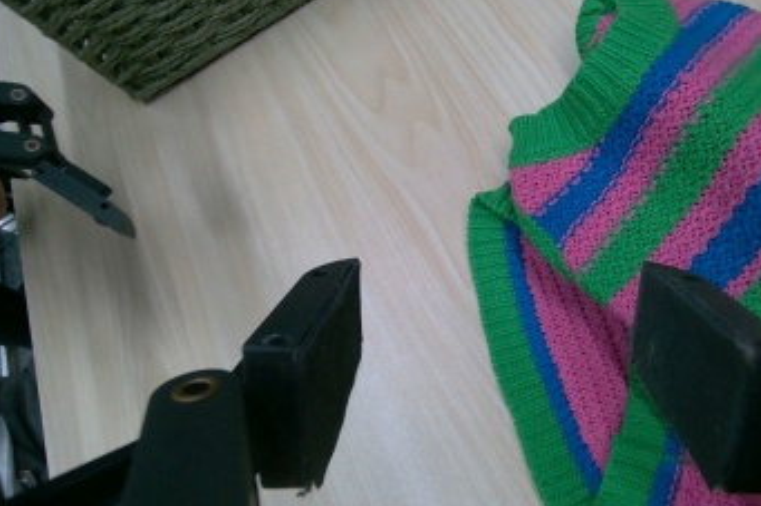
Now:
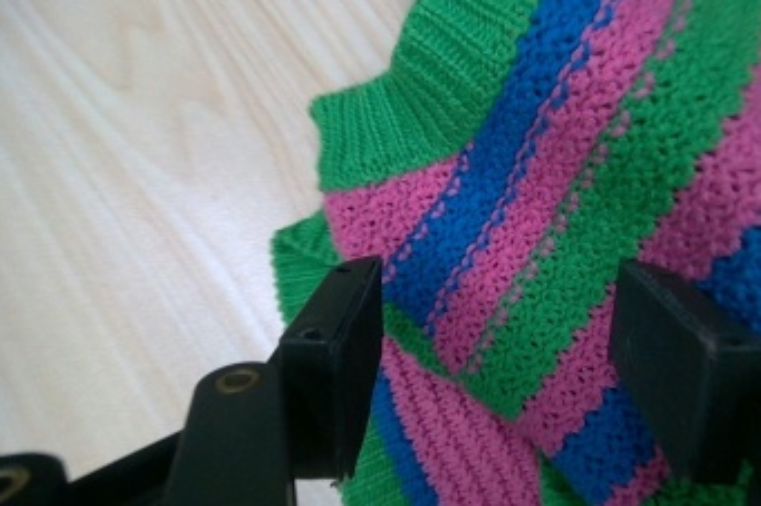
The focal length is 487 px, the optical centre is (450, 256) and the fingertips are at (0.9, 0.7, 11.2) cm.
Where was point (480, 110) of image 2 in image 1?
[614, 114]
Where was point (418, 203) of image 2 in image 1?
[564, 176]
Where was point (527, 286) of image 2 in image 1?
[626, 224]
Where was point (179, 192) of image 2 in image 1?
[406, 173]
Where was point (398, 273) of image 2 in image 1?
[547, 211]
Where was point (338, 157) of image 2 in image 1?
[521, 148]
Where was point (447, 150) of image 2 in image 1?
[587, 144]
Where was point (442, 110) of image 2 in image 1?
[591, 116]
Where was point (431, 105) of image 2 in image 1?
[584, 114]
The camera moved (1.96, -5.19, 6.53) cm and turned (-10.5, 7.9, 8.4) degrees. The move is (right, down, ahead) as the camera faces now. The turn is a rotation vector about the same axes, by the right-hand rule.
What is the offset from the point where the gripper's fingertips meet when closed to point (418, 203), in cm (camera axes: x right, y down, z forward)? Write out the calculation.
Match in image 1: (564, 176)
Lens distortion: small
With the camera's turn undone = (564, 176) rotated by (10.5, -7.9, -8.4) degrees = (479, 72)
Disparity in y = 72 - 203 = -131 px
Pixels from centre = 72 - 256 = -184 px
Depth = (focal length × move down - pixels from centre × move ahead) / disparity = (487 × (-5.19) - (-184) × 6.53) / (-131) = (-2527.53 - (-1201.52)) / (-131) = -1326.01 / (-131) = 10.1 cm
Right of the camera = (x - centre x) × depth / focal length = (418 - 450) × 10.1 / 487 = -0.7 cm
Down from the camera = (y - centre y) × depth / focal length = (203 - 256) × 10.1 / 487 = -1.1 cm
Offset = (right, down, depth) - fingertips = (-0.7, -1.1, 10.1) - (0.9, 0.7, 11.2) = (-1.6, -1.8, -1.1) cm
Between the fingers? no
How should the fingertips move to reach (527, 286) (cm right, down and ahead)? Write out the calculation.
Match in image 1: (626, 224)
Lens distortion: small
With the camera's turn undone = (626, 224) rotated by (10.5, -7.9, -8.4) degrees = (545, 115)
Disparity in y = 115 - 286 = -171 px
Pixels from centre = 115 - 256 = -141 px
Depth = (focal length × move down - pixels from centre × move ahead) / disparity = (487 × (-5.19) - (-141) × 6.53) / (-171) = (-2527.53 - (-920.73)) / (-171) = -1606.8 / (-171) = 9.4 cm
Right of the camera = (x - centre x) × depth / focal length = (527 - 450) × 9.4 / 487 = 1.5 cm
Down from the camera = (y - centre y) × depth / focal length = (286 - 256) × 9.4 / 487 = 0.6 cm
Offset = (right, down, depth) - fingertips = (1.5, 0.6, 9.4) - (0.9, 0.7, 11.2) = (0.6, -0.1, -1.8) cm
Between the fingers? yes
